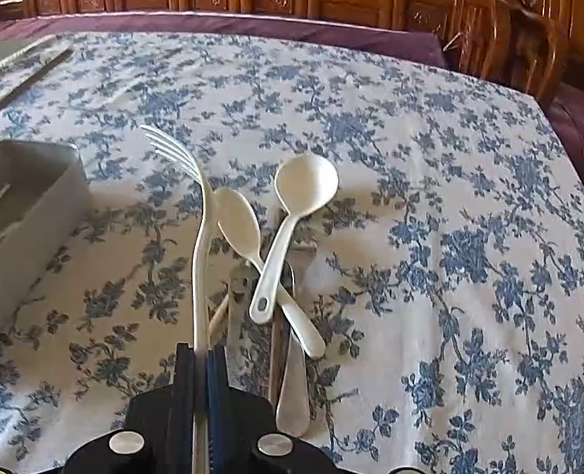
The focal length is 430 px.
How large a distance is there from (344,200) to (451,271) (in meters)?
0.116

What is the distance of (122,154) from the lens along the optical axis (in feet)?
1.384

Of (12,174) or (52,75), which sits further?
(52,75)

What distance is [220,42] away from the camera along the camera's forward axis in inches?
27.16

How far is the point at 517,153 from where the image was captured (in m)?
0.500

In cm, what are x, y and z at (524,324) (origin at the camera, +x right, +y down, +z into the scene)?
(19.0, 6.5, 30.4)

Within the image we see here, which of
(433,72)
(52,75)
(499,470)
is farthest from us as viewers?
(433,72)

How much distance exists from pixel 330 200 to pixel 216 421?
29.1 centimetres

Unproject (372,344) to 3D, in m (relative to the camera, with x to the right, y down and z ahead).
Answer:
(0.056, 0.071, 0.282)

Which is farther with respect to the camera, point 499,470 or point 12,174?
point 12,174

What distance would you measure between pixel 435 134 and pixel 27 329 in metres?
0.480

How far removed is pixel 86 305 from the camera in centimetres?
28.0

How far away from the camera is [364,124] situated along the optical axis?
1.639 feet

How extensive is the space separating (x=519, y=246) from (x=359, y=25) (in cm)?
107.7

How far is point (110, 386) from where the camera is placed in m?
0.238

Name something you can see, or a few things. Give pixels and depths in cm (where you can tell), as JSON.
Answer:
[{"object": "metal utensil", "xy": [290, 390], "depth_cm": 24.7}, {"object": "white plastic fork", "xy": [202, 262]}]

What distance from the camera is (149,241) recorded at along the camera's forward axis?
331 millimetres

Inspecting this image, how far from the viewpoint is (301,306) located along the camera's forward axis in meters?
0.300
